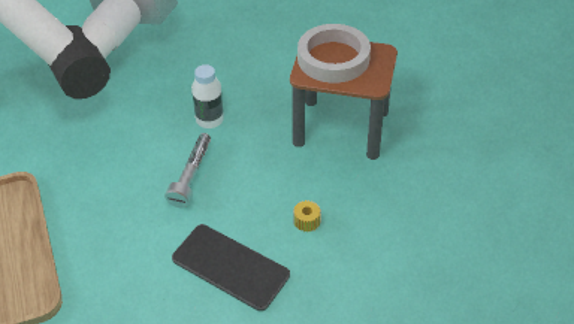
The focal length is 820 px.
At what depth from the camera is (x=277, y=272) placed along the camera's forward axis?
1.101 m

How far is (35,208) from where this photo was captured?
1178mm

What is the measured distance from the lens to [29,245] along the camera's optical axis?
113.4cm

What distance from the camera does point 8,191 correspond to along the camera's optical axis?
1199 mm

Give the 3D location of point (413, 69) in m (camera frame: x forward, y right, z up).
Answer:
(1.374, 0.205, 0.153)

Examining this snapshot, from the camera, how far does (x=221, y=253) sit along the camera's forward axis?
112.1cm

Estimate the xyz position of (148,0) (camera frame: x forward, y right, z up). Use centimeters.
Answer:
(127.1, -21.7, 25.5)

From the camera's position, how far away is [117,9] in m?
1.254

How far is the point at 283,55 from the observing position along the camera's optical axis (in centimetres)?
140.1

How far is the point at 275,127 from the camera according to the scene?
128.8cm

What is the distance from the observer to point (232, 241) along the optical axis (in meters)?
1.134

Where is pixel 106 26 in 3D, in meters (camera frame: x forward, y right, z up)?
(1.233, -0.276, 0.209)
